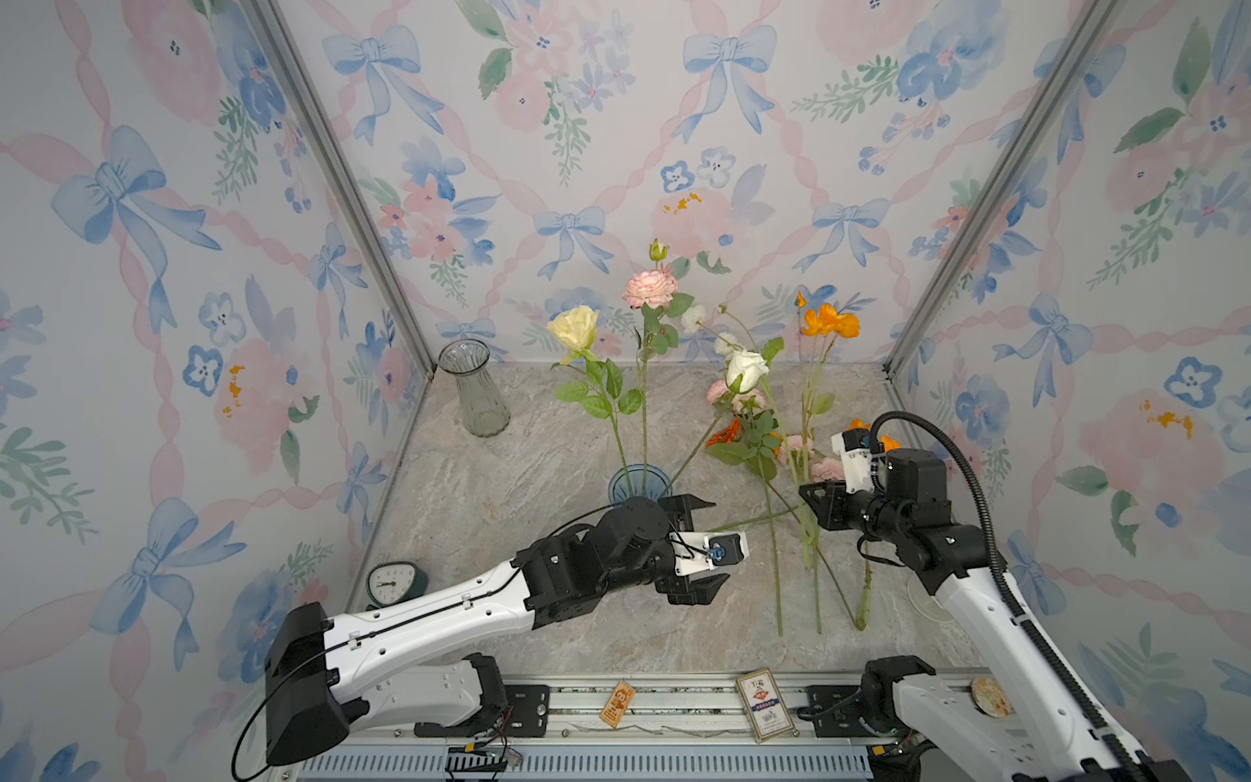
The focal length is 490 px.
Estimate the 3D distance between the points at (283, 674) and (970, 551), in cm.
70.6
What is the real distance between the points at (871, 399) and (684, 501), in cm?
76.7
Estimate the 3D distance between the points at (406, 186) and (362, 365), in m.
0.358
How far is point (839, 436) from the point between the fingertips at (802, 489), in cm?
12.0
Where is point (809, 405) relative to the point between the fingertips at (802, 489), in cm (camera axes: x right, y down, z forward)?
2.8, -13.8, 4.4
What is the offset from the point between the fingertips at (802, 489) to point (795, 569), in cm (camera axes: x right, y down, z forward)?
2.6, 16.6, 10.9
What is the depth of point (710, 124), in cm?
84.5
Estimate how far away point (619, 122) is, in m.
0.843
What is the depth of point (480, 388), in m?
1.001
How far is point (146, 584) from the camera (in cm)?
53.4
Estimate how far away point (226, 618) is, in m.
0.647
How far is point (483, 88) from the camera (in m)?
0.799
